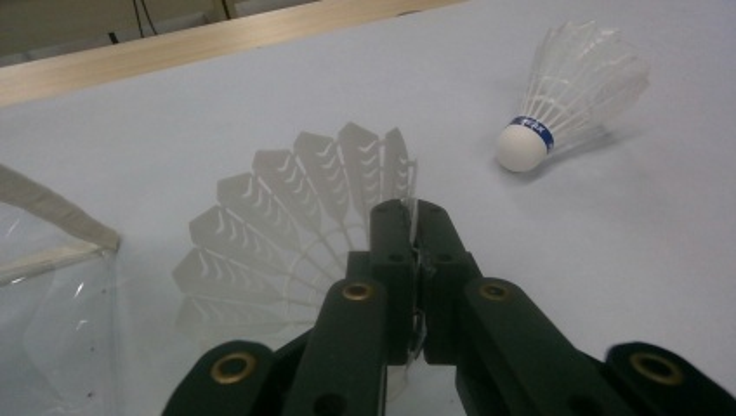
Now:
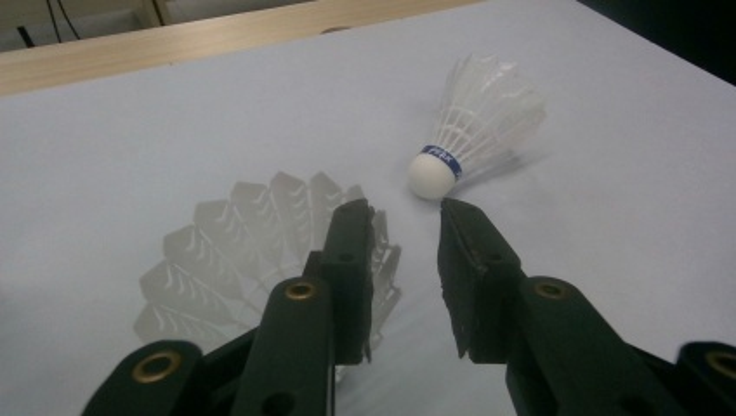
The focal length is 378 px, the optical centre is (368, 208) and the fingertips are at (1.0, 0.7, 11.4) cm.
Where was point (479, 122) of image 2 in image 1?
[575, 91]
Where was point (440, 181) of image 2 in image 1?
[530, 152]
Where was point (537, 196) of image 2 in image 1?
[631, 172]
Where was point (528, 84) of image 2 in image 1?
[632, 50]
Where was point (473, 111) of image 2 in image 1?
[567, 80]
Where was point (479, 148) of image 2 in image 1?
[574, 118]
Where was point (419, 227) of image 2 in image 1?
[506, 201]
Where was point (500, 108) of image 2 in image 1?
[599, 76]
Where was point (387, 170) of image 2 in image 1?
[472, 144]
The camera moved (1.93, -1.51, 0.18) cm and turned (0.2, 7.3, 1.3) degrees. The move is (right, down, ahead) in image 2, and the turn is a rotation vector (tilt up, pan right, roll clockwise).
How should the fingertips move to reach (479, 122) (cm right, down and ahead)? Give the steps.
Same point in image 1: (575, 91)
Lens distortion: small
Without the rotation = (575, 91) rotated by (-0.2, -7.3, -1.3) degrees = (514, 95)
Parallax in x = 514 - 479 = 35 px
Pixels from centre = 514 - 368 = 146 px
Depth = (focal length × move right - pixels from centre × move ahead) / parallax = (378 × 1.93 - 146 × 0.18) / 35 = (729.54 - 26.28) / 35 = 703.26 / 35 = 20.1 cm
Right of the camera = (x - centre x) × depth / focal length = (479 - 368) × 20.1 / 378 = 5.9 cm
Down from the camera = (y - centre y) × depth / focal length = (122 - 208) × 20.1 / 378 = -4.6 cm
From the fingertips = (right, down, depth) - fingertips = (5.9, -4.6, 20.1) - (1.0, 0.7, 11.4) = (4.9, -5.3, 8.7) cm
Is that point where the fingertips would close? no
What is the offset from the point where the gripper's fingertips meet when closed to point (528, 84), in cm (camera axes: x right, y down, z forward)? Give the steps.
Same point in image 1: (632, 50)
Lens distortion: small
Without the rotation = (632, 50) rotated by (-0.2, -7.3, -1.3) degrees = (562, 58)
Parallax in x = 562 - 528 = 34 px
Pixels from centre = 562 - 368 = 194 px
Depth = (focal length × move right - pixels from centre × move ahead) / parallax = (378 × 1.93 - 194 × 0.18) / 34 = (729.54 - 34.92) / 34 = 694.62 / 34 = 20.4 cm
Right of the camera = (x - centre x) × depth / focal length = (528 - 368) × 20.4 / 378 = 8.6 cm
Down from the camera = (y - centre y) × depth / focal length = (84 - 208) × 20.4 / 378 = -6.7 cm
From the fingertips = (right, down, depth) - fingertips = (8.6, -6.7, 20.4) - (1.0, 0.7, 11.4) = (7.6, -7.4, 9.0) cm
Is that point where the fingertips would close? no
